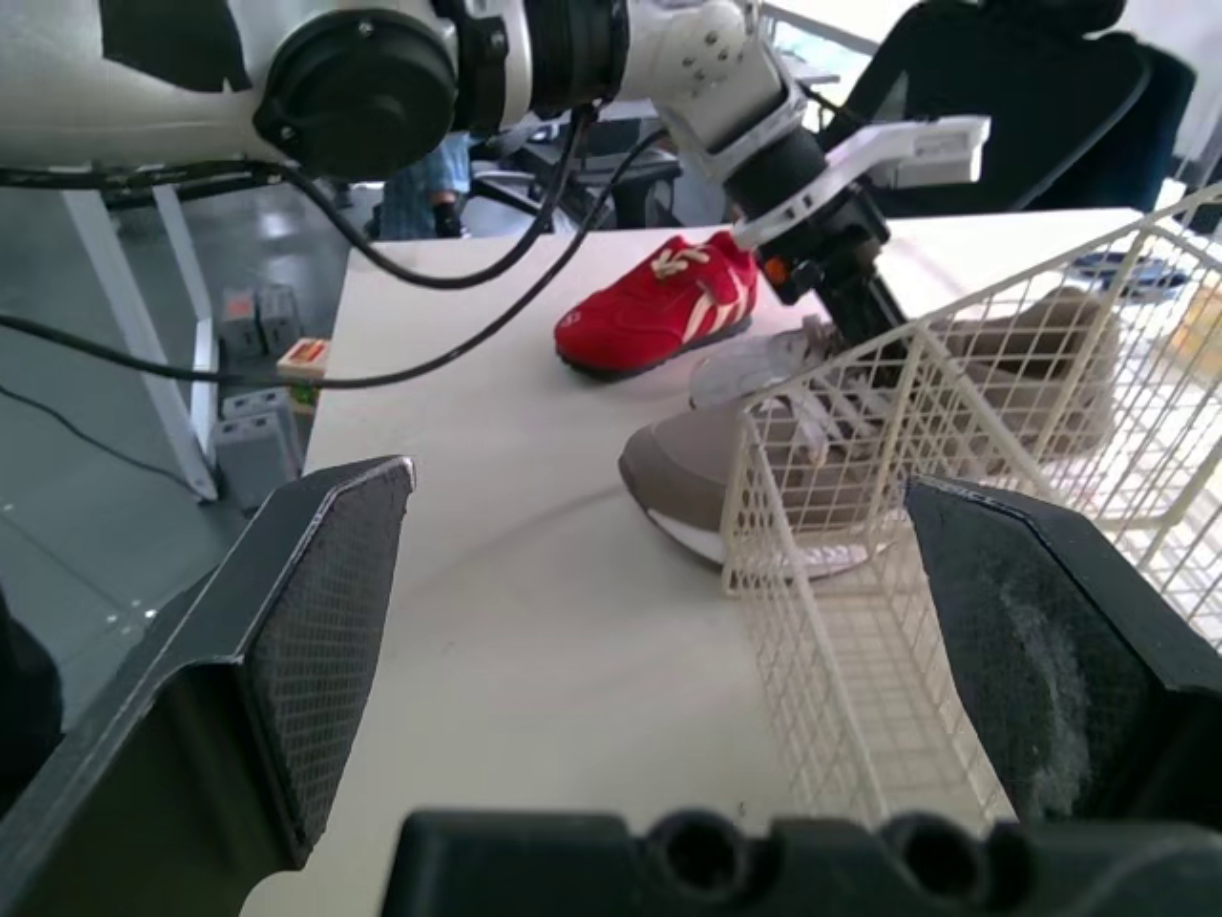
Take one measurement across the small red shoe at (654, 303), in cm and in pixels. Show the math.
Actual span ~ 6.8 cm
Endpoints: (639, 266), (675, 355)
Span in pixels = sqrt((675 - 639)**2 + (355 - 266)**2) = 96 px
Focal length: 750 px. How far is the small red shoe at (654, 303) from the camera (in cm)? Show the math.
Depth = focal length * actual span / span in pixels = 750 * 6.8 / 96 = 53.1 cm
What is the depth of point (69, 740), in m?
0.055
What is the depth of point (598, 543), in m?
0.383
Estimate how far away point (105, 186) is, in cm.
26.2
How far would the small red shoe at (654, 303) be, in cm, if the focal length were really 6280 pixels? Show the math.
Depth = focal length * actual span / span in pixels = 6280 * 6.8 / 96 = 444.8 cm
